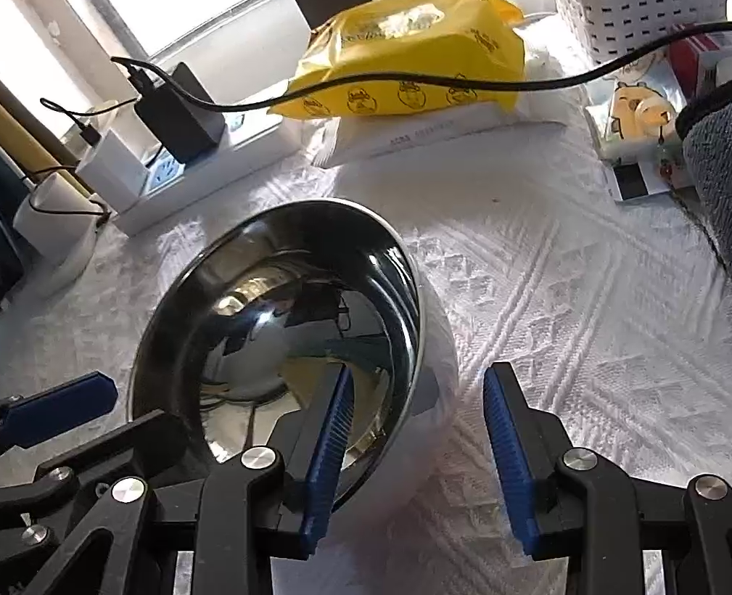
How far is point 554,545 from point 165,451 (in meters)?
0.117

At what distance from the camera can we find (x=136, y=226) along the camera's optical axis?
0.343 metres

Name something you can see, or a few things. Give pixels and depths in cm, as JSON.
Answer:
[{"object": "steel bowl", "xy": [277, 290], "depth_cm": 17.1}, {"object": "white patterned tablecloth", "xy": [568, 290], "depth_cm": 16.5}]

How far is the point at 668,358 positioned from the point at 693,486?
8.5 centimetres

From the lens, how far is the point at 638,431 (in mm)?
127

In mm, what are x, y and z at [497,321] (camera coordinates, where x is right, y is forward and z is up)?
(52, 174, -10)

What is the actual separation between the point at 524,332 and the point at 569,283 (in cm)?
2.8

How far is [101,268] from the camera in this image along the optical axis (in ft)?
1.153

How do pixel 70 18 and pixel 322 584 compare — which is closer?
pixel 322 584

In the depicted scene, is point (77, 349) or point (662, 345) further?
point (77, 349)

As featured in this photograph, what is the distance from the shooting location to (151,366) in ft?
0.514

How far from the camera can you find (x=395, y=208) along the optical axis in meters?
0.231

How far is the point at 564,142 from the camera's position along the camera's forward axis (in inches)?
7.97

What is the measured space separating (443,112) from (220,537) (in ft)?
0.726

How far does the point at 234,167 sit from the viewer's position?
1.009 ft

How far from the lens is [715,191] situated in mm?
126

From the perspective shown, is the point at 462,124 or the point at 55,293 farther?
the point at 55,293

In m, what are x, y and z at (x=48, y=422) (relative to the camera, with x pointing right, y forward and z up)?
(-0.129, 0.143, -0.053)
